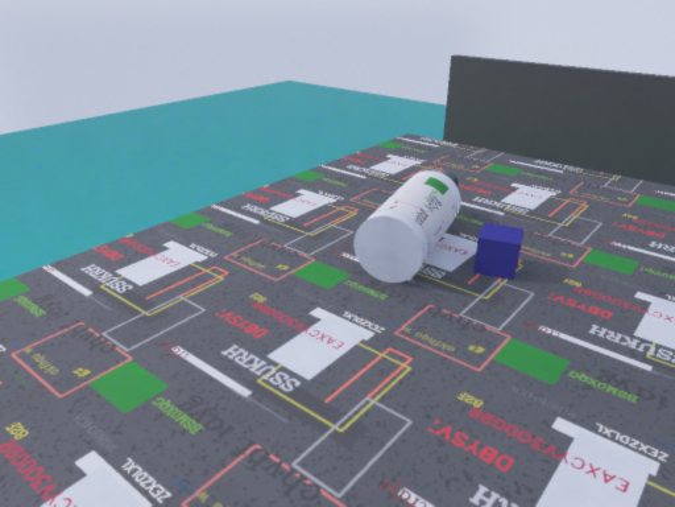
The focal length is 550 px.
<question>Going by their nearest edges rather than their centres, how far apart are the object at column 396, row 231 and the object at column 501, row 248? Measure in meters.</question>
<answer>0.034</answer>
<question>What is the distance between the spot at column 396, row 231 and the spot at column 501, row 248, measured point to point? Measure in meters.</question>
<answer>0.100</answer>
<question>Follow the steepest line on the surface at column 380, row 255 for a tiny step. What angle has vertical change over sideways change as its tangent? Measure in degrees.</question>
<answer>90</answer>
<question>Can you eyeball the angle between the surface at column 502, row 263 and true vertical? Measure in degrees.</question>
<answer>0</answer>
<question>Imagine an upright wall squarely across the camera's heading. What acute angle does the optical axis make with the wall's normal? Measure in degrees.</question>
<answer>27</answer>
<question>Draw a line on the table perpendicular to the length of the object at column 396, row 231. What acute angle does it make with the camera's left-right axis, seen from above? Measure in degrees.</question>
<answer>25</answer>
